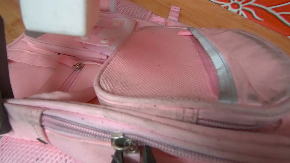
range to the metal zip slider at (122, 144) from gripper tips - 0.4 inches
